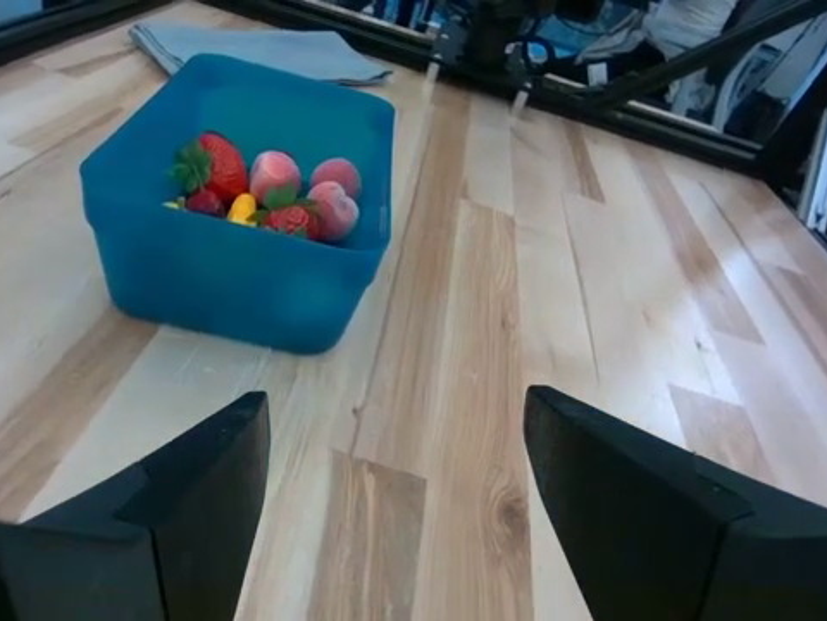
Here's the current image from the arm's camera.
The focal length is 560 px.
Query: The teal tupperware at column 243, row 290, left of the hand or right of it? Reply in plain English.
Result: Left for the teal tupperware.
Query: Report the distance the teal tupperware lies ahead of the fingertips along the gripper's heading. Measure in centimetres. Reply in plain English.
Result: 12.7 cm from the fingertips.
